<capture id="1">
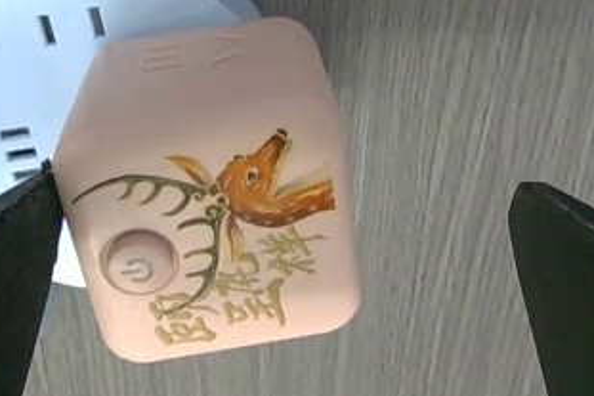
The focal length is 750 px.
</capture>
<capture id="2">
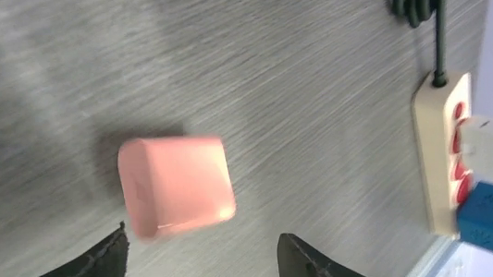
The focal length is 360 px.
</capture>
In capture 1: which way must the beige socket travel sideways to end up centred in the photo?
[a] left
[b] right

[b] right

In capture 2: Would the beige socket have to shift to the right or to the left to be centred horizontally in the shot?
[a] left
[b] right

[a] left

